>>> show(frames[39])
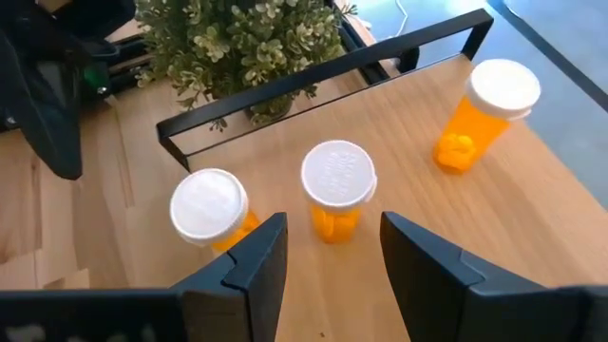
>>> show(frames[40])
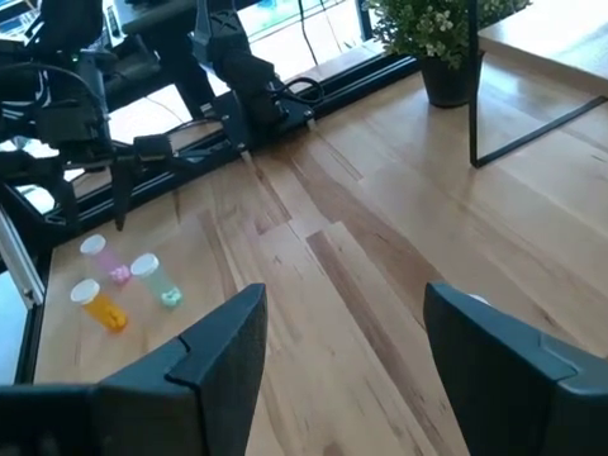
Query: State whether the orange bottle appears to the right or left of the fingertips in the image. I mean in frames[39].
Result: Right.
